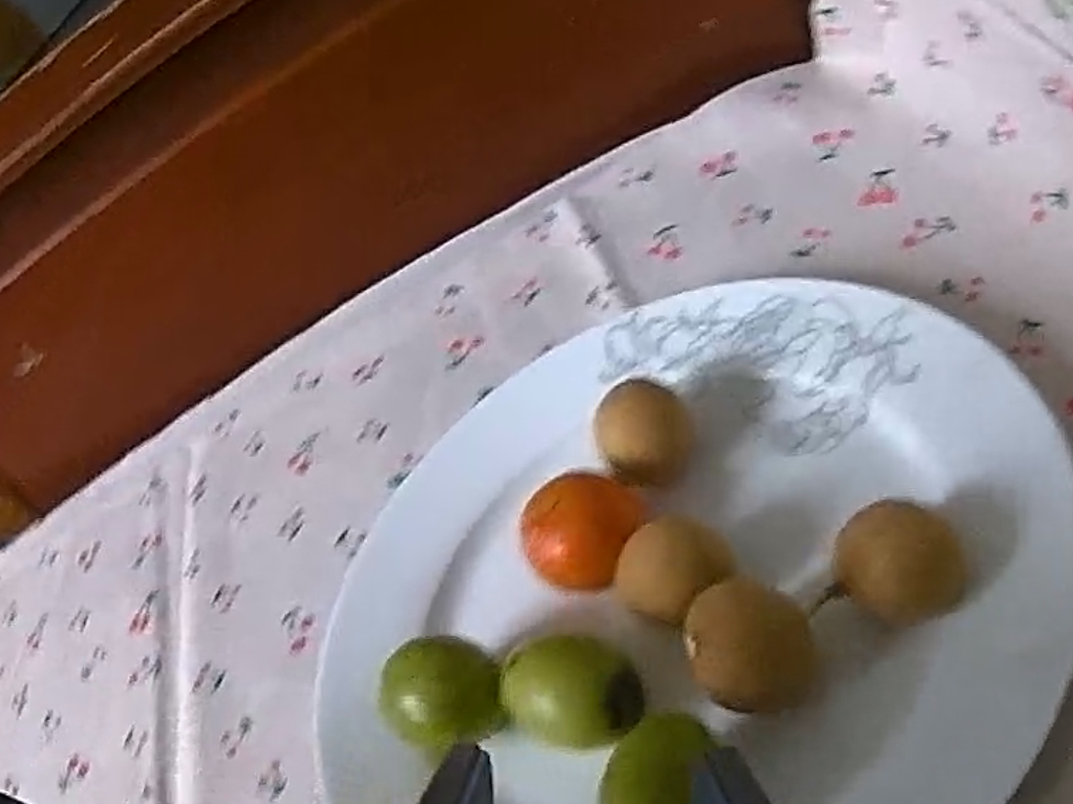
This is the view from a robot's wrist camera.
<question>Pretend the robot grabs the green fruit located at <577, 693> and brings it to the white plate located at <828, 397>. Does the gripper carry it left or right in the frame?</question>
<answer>Right.</answer>
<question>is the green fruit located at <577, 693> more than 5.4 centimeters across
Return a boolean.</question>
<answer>False</answer>
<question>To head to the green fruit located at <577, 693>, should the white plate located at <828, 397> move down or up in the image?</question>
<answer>Down.</answer>
